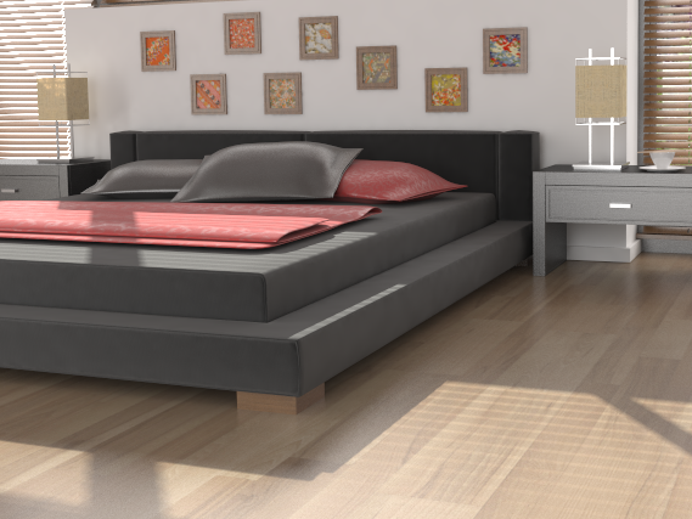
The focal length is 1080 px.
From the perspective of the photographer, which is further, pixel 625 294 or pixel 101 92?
pixel 101 92

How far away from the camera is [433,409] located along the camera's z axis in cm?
261

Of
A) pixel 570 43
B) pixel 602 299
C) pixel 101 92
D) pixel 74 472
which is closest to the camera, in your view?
pixel 74 472

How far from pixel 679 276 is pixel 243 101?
2250 mm

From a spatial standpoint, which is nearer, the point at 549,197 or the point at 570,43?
the point at 549,197

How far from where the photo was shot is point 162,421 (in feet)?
8.45

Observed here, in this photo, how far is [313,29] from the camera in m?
5.05

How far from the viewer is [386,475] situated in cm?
218

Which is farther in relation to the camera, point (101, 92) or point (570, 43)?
point (101, 92)

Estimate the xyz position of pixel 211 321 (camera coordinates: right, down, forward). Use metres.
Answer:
(-0.34, 0.16, 2.76)

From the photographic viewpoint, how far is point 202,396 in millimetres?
2766

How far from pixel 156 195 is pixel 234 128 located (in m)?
0.82

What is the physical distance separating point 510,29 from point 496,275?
1.23 meters

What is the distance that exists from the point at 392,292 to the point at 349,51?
219cm

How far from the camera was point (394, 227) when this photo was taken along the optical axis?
356 centimetres

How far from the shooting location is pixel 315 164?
435cm

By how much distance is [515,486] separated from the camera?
2.10m

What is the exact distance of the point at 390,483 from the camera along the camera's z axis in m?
2.14

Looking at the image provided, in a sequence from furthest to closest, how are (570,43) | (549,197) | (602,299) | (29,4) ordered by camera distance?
1. (29,4)
2. (570,43)
3. (549,197)
4. (602,299)

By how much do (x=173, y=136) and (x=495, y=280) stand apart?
1.85m

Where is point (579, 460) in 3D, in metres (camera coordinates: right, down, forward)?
(0.48, 0.41, 2.23)

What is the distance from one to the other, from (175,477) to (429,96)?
299 cm

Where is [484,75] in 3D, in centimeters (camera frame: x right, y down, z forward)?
(62, -82, 475)
